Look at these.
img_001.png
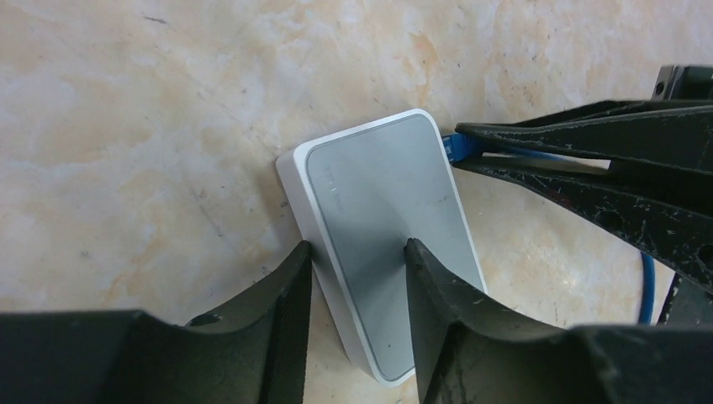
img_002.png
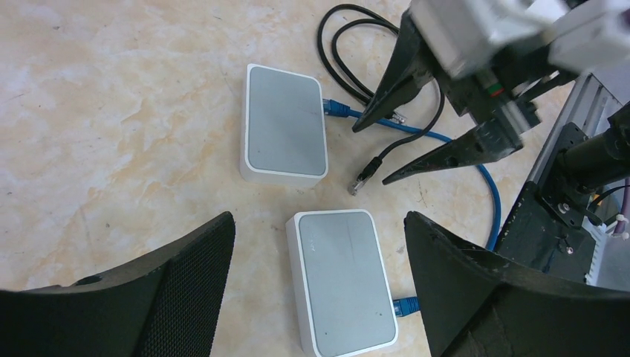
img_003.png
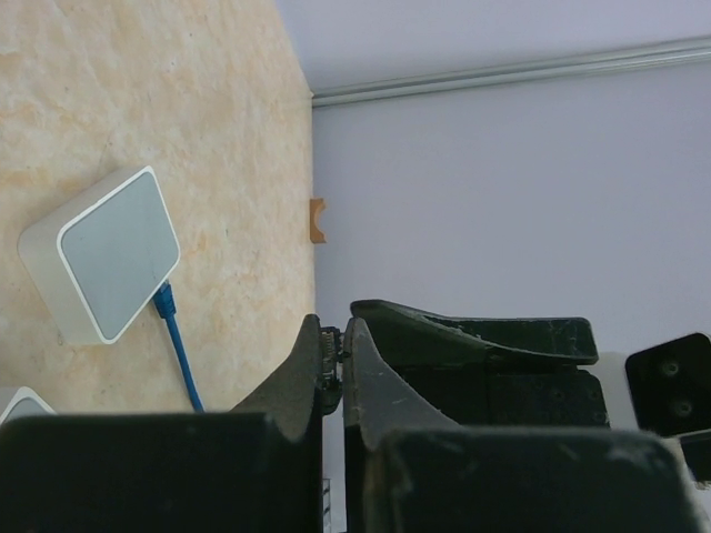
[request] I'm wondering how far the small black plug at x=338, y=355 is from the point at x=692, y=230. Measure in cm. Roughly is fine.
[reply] That's roughly 91 cm.
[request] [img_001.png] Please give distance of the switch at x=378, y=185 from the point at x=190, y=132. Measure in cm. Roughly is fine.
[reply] The distance is about 8 cm.
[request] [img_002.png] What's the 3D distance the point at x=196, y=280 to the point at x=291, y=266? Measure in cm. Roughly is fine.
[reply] 15 cm
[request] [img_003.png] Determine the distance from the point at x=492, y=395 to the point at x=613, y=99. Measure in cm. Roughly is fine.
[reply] Around 86 cm, point to point.
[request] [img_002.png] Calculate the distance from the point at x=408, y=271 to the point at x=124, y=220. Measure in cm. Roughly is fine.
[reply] Looks like 23 cm.
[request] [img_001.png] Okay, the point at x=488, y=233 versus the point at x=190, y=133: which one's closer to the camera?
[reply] It looks like the point at x=190, y=133 is nearer.
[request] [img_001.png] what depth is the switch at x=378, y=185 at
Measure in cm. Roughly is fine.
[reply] 15 cm from the camera.
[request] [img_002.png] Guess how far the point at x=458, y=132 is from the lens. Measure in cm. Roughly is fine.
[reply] Close to 39 cm.
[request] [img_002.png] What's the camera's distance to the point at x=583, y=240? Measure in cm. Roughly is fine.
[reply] The point at x=583, y=240 sits about 39 cm away.
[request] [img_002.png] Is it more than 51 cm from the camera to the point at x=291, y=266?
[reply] No.
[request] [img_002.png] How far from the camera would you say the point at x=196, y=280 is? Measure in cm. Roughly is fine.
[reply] That's 10 cm.
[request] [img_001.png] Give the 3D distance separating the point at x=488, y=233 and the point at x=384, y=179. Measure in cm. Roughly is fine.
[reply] It comes to 9 cm.
